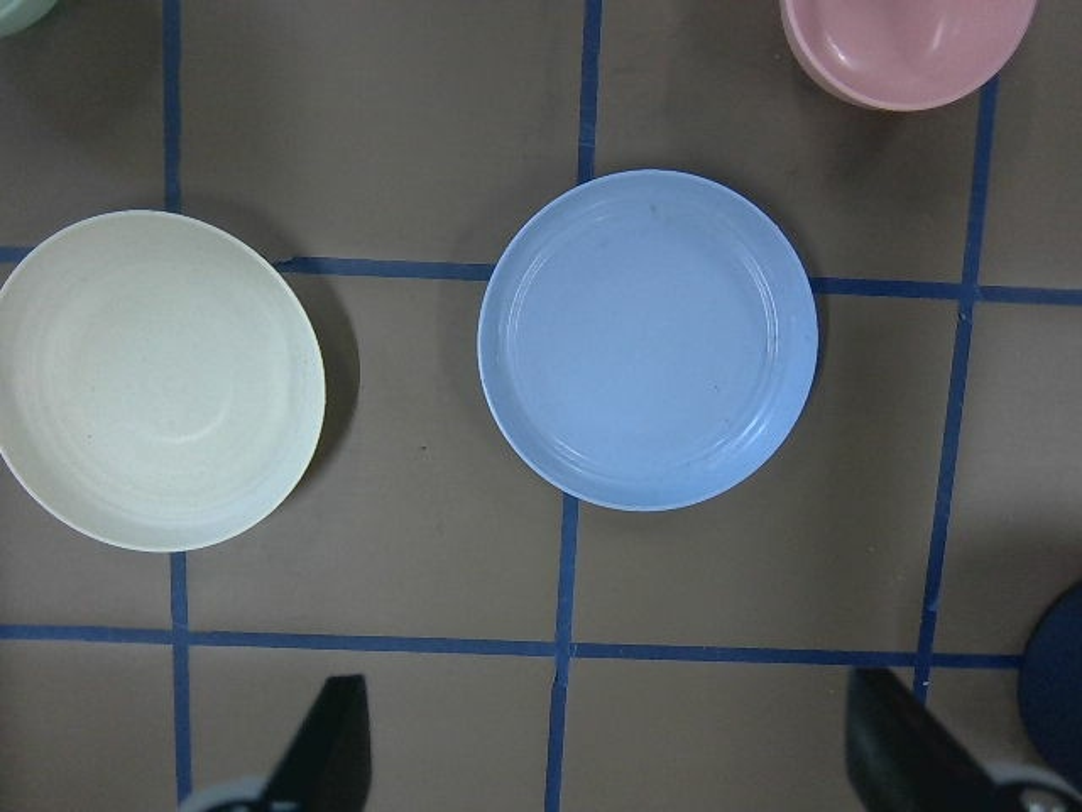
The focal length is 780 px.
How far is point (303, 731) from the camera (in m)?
0.126
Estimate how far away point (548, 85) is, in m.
0.468
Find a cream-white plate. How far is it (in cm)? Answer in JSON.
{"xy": [163, 398], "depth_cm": 48.0}
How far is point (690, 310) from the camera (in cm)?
48.5
